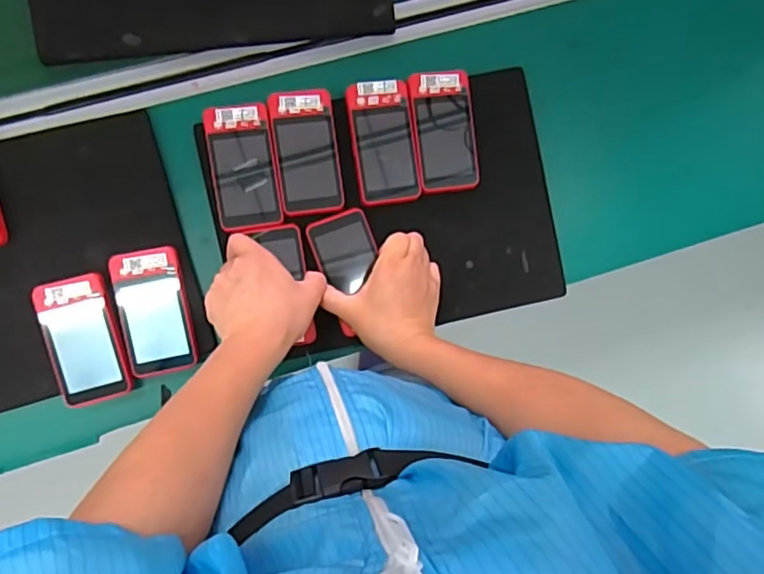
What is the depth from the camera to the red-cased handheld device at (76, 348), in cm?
56.5
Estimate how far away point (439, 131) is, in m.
0.594
